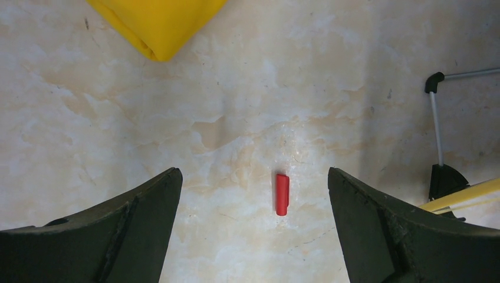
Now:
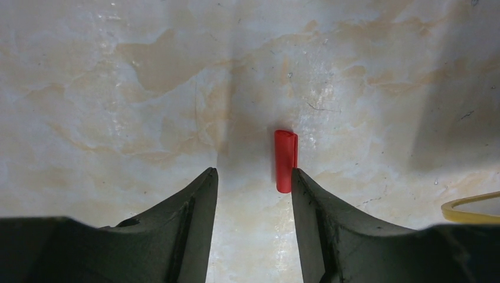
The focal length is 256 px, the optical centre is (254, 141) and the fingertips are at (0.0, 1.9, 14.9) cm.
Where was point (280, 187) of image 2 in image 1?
[279, 212]
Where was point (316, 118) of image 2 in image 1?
[299, 167]
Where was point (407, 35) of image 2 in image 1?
[343, 124]
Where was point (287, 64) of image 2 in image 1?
[283, 136]
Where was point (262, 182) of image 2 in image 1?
[266, 210]
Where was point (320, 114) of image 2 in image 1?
[301, 165]
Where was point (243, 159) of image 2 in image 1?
[256, 192]
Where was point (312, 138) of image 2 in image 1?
[297, 180]
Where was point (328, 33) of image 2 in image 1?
[303, 121]
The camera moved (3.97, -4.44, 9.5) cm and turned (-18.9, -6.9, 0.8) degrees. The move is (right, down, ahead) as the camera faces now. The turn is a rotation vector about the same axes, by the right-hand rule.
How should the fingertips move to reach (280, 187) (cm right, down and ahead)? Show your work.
Match in image 1: (279, 212)
Lens distortion: small
Without the rotation = (279, 212) rotated by (18.9, 6.9, -0.8) degrees = (310, 126)
Disparity in y = 126 − 187 = -61 px
Pixels from centre = 126 − 141 = -15 px
Depth = (focal length × move down − pixels from centre × move ahead) ÷ disparity = (256 × (-4.44) − (-15) × 9.5) ÷ (-61) = (-1136.64 − (-142.5)) ÷ (-61) = -994.14 ÷ (-61) = 16.3 cm
Right of the camera = (x − centre x) × depth ÷ focal length = (280 − 254) × 16.3 ÷ 256 = 1.7 cm
Down from the camera = (y − centre y) × depth ÷ focal length = (187 − 141) × 16.3 ÷ 256 = 2.9 cm
From the fingertips = (right, down, depth) − fingertips = (1.7, 2.9, 16.3) − (0.0, 1.9, 14.9) = (1.7, 1.0, 1.4) cm
Between the fingers? maybe
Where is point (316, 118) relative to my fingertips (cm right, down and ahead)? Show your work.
Match in image 1: (299, 167)
Lens distortion: small
Without the rotation = (299, 167) rotated by (18.9, 6.9, -0.8) degrees = (333, 80)
Disparity in y = 80 − 118 = -38 px
Pixels from centre = 80 − 141 = -61 px
Depth = (focal length × move down − pixels from centre × move ahead) ÷ disparity = (256 × (-4.44) − (-61) × 9.5) ÷ (-38) = (-1136.64 − (-579.5)) ÷ (-38) = -557.14 ÷ (-38) = 14.7 cm
Right of the camera = (x − centre x) × depth ÷ focal length = (316 − 254) × 14.7 ÷ 256 = 3.6 cm
Down from the camera = (y − centre y) × depth ÷ focal length = (118 − 141) × 14.7 ÷ 256 = -1.3 cm
From the fingertips = (right, down, depth) − fingertips = (3.6, -1.3, 14.7) − (0.0, 1.9, 14.9) = (3.6, -3.2, -0.2) cm
Between the fingers? no
